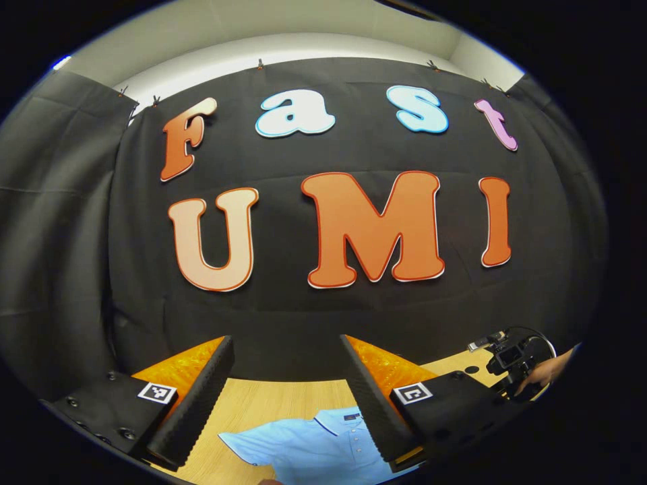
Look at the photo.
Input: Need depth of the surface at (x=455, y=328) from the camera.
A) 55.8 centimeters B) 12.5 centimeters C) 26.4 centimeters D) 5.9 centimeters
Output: A)
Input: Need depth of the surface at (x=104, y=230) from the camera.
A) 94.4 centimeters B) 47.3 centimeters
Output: B)
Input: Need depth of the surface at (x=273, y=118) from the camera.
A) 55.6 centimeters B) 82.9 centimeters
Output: A)
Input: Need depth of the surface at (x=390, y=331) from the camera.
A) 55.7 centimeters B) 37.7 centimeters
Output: A)
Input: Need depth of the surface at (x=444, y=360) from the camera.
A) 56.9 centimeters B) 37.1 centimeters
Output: A)
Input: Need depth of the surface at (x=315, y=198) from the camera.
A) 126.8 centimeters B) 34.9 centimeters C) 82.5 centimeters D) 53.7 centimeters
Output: D)
